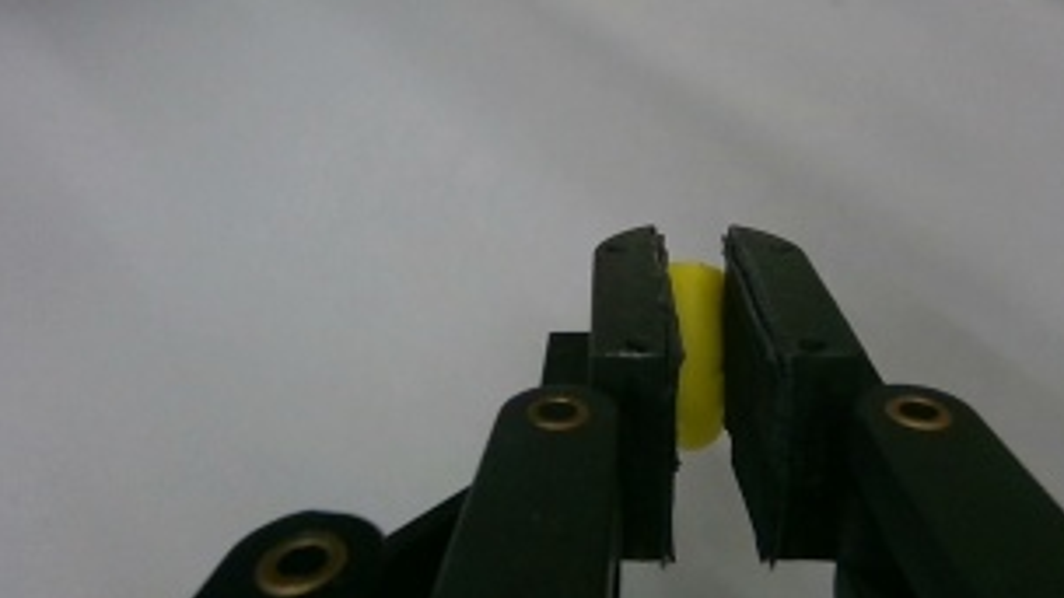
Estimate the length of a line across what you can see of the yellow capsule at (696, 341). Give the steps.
Actual size ~ 2.2 cm
Opposite edges: (696, 264), (696, 445)
Apparent size = 445 - 264 = 181 px
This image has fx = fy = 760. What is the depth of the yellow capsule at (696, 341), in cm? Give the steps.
Distance = focal length * actual size / apparent size = 760 * 2.2 / 181 = 9.2 cm
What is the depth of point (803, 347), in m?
0.075
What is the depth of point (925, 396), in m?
0.072
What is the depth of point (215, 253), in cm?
16.3
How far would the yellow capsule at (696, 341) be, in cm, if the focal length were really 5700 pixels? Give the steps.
Distance = focal length * actual size / apparent size = 5700 * 2.2 / 181 = 69.3 cm
